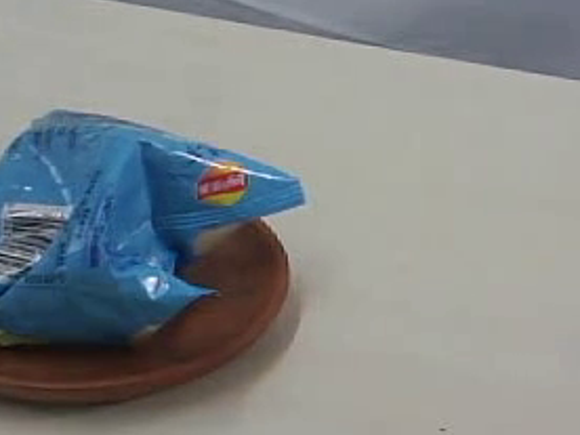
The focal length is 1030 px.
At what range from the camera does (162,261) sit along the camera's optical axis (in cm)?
42.0

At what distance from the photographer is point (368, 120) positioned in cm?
60.7

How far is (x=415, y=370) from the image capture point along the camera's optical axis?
418mm

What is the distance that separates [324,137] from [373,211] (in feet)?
0.260

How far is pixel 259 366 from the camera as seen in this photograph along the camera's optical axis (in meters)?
0.417

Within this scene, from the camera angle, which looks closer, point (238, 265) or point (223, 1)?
point (238, 265)

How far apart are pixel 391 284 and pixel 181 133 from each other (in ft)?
0.559

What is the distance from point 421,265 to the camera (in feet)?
1.582

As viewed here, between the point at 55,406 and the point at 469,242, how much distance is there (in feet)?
0.698

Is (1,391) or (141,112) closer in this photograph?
(1,391)

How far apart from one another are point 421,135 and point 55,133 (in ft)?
0.761

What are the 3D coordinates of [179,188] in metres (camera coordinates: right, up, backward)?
(-0.044, 0.012, -0.425)

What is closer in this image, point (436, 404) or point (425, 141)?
point (436, 404)

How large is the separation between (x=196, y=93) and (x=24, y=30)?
13.1 cm

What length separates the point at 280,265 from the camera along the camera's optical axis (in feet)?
1.485

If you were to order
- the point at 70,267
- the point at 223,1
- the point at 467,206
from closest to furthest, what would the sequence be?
the point at 70,267 < the point at 467,206 < the point at 223,1

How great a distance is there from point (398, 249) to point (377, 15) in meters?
0.420

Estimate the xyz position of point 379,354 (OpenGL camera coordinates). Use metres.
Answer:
(0.037, -0.057, -0.426)

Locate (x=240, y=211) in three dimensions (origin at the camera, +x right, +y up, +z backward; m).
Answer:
(-0.020, 0.002, -0.430)

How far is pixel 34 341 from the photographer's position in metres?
0.410

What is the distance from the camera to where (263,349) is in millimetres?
426

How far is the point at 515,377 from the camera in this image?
0.416 m

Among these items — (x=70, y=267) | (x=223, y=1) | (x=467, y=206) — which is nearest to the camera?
(x=70, y=267)
